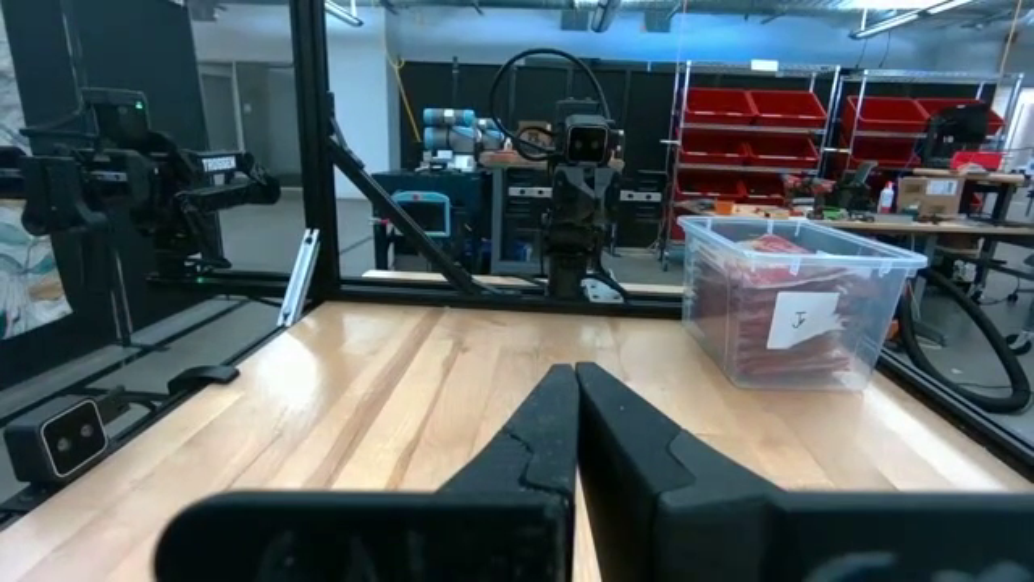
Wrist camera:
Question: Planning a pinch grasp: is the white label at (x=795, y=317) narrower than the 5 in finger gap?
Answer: yes

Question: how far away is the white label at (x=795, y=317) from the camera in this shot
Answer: 512 mm

